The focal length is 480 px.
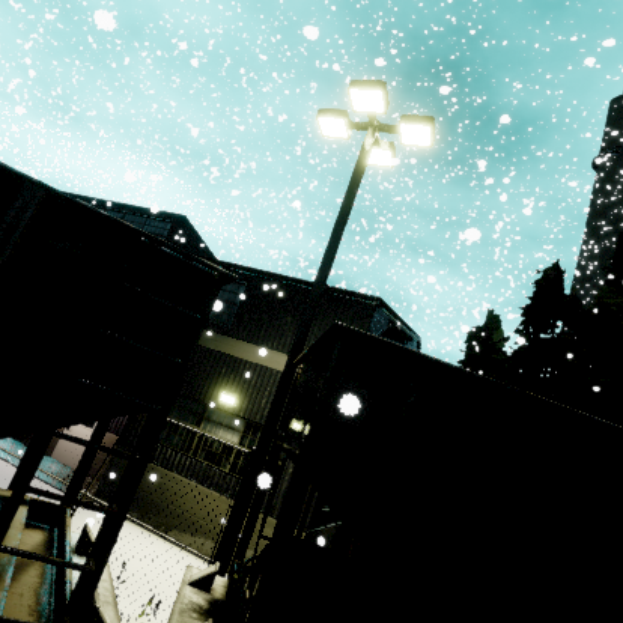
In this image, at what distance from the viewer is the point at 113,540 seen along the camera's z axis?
334 centimetres

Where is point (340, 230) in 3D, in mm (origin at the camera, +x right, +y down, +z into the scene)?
(552, -1581, 9225)

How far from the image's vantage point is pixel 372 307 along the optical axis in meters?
13.5

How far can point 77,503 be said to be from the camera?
3.09 metres

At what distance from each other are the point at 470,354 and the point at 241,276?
1665 cm

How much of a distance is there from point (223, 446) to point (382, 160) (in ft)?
28.1

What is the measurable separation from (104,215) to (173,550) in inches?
444

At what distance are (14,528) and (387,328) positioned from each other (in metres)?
12.9

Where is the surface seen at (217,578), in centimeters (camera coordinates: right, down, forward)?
(-118, 327, 618)

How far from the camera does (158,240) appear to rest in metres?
3.53

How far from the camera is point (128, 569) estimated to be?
391 inches

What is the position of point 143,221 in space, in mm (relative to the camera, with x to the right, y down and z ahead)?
(-7439, -4014, 20618)

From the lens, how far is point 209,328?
47.5 ft

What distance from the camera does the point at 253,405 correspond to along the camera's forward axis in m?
13.4

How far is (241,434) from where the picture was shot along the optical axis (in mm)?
13362

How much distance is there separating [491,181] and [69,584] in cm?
958

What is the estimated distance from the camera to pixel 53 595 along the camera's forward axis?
13.5 ft
